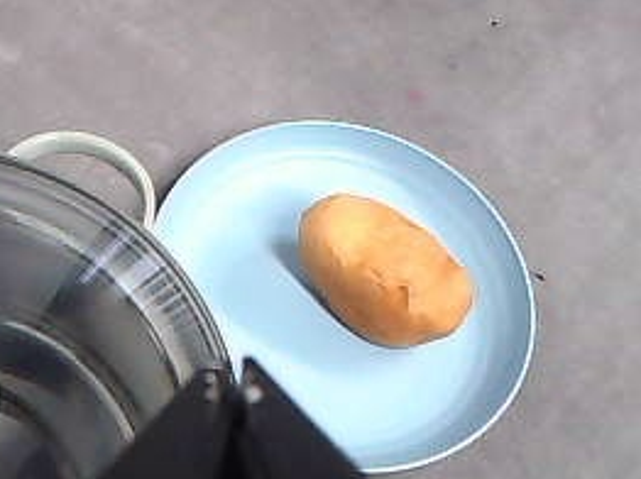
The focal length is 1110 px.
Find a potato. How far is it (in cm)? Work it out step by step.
Location: (385, 277)
Opposite edges: (313, 204), (445, 336)
Size in the image = √((445 - 313)² + (336 - 204)²) = 187 px
Physical size ≈ 9.0 cm
Distance = focal length · physical size / size in the image = 1110 · 9.0 / 187 = 53.4 cm
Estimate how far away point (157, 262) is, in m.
0.43
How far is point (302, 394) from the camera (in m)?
0.55
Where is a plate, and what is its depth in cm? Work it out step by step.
Location: (400, 406)
Opposite edges: (208, 152), (509, 403)
Size in the image = √((509 - 208)² + (403 - 152)²) = 392 px
Physical size ≈ 20.3 cm
Distance = focal length · physical size / size in the image = 1110 · 20.3 / 392 = 57.5 cm
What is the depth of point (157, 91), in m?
0.65
